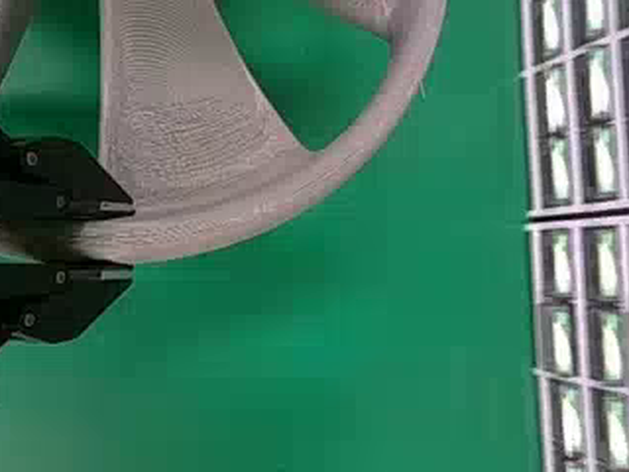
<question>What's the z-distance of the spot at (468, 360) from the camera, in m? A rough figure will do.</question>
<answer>0.43 meters</answer>
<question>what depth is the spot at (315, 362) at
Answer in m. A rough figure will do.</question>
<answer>0.38 meters</answer>
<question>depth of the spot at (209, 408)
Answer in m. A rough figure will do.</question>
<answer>0.35 meters</answer>
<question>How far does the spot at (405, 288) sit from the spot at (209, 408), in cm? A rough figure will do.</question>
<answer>21 centimeters</answer>
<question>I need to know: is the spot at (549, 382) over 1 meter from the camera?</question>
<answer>no</answer>
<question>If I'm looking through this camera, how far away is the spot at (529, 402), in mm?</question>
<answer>469 millimeters</answer>
